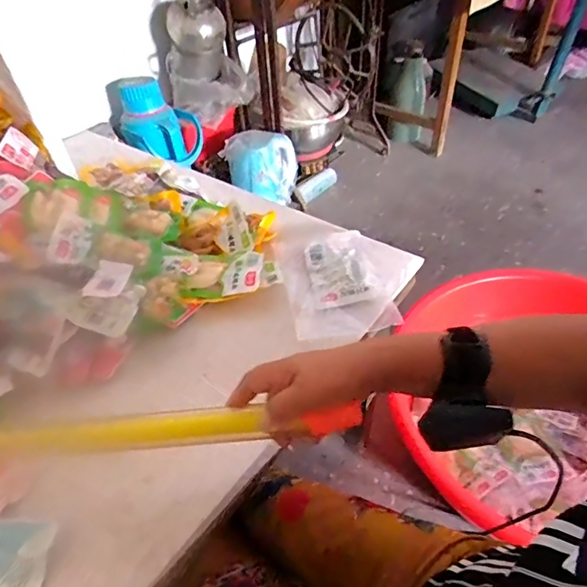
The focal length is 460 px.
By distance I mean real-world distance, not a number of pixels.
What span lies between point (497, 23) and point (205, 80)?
151.8cm

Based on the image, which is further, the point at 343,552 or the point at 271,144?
the point at 271,144

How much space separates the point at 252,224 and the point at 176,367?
0.250 meters

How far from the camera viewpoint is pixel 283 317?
571 millimetres

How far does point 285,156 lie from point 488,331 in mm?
1119

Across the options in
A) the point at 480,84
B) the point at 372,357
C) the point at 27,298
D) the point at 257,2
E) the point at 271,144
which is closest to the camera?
the point at 372,357

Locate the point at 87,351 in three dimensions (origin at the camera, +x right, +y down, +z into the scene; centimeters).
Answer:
(-22.8, 6.6, 51.3)

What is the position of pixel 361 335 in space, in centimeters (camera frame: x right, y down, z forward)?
(8.3, 5.2, 54.4)

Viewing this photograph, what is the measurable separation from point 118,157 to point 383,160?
1.126 metres

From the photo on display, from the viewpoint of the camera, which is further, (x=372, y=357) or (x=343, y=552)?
(x=343, y=552)

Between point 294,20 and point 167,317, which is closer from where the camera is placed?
point 167,317

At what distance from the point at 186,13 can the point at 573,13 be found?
6.735 feet

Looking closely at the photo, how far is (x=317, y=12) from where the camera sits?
1.567 m

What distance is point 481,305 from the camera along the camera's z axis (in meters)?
1.055

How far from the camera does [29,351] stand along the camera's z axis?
0.501 meters

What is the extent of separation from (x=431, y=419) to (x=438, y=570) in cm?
20.2

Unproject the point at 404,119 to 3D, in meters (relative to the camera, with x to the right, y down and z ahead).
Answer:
(0.436, -0.672, 1.804)

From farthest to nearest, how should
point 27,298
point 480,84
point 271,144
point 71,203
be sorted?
point 480,84
point 271,144
point 71,203
point 27,298

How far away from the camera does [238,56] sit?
4.560 feet

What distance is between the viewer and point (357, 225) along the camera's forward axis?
61.50 inches

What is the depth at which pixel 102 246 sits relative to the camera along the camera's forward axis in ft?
1.976

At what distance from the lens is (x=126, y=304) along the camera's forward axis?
1.768 ft

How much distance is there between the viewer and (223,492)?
0.419 meters
